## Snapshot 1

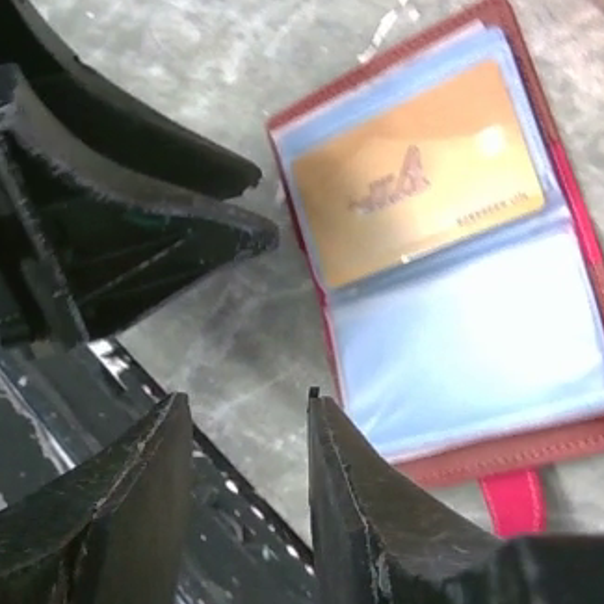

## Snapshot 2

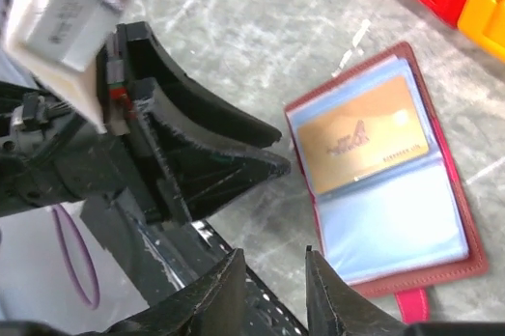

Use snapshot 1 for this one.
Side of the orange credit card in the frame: right.
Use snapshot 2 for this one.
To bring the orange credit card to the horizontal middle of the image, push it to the left.
